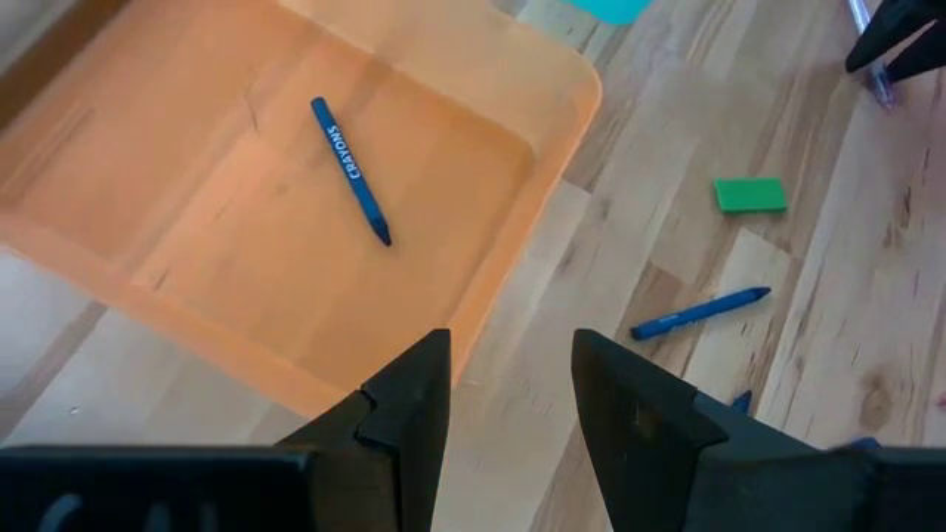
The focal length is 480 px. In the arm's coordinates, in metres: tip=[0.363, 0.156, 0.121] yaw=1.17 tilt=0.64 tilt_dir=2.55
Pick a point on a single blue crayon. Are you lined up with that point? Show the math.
Single blue crayon: at (351, 172)
Going straight down, the gripper lands at: (461, 383)
Gap right in the image: about -0.059 m
Gap up in the image: about 0.105 m
Image right, in the arm's axes = (cos(yaw), sin(yaw)) = (cos(1.17), sin(1.17)) = (0.390, 0.921)
Image up, in the arm's axes = (-sin(yaw), cos(yaw)) = (-0.921, 0.390)
Move = gap right * image right + gap up * image up = -0.059 * (0.390, 0.921) + 0.105 * (-0.921, 0.390) = (-0.120, -0.013) m
Goal = tip + move = (0.363, 0.156) + (-0.120, -0.013) = (0.243, 0.143) m
Length of the move = sqrt((-0.120)^2 + (-0.013)^2) = 0.121 m
Lined up (within 0.02 m)? 0.121 >= 0.02, so no
